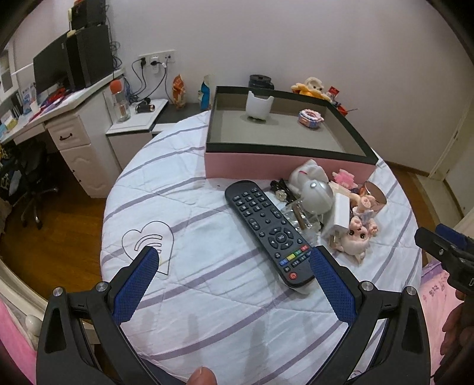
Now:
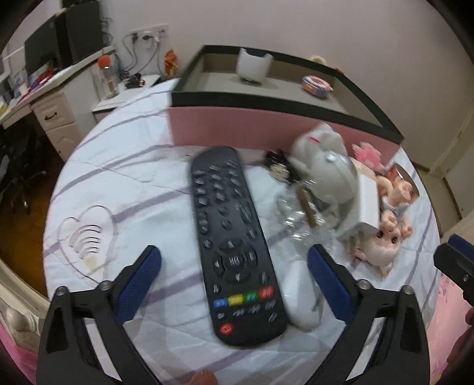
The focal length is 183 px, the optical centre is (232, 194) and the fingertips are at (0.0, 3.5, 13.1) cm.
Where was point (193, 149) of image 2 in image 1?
[221, 180]
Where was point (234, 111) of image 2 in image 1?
[250, 155]
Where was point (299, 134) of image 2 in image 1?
[294, 168]
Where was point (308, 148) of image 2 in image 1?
[299, 178]
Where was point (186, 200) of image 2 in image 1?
[222, 215]
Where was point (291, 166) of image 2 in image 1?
[289, 190]
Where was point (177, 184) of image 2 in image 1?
[214, 205]
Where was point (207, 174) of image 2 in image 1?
[243, 197]
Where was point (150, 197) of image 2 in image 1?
[197, 214]
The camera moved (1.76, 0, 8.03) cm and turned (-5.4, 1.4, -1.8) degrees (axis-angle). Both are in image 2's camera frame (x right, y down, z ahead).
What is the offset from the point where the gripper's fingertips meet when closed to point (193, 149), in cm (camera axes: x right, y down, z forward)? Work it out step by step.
In image 1: (221, 180)
Lens distortion: too large to triangulate
Depth: about 17.0 cm
Right of the camera: about -3.8 cm
Down from the camera: about -4.4 cm
Offset = (right, down, depth) - fingertips = (-3.8, -4.4, 17.0) - (0.0, 3.5, 13.1) = (-3.8, -7.9, 3.9) cm
If I closed now, would that point be between the fingertips? no
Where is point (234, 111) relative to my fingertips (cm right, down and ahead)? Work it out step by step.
In image 1: (250, 155)
Lens distortion: too large to triangulate
Depth: about 14.2 cm
Right of the camera: about 0.2 cm
Down from the camera: about -7.0 cm
Offset = (right, down, depth) - fingertips = (0.2, -7.0, 14.2) - (0.0, 3.5, 13.1) = (0.2, -10.5, 1.1) cm
If I closed now, would that point be between the fingertips? no
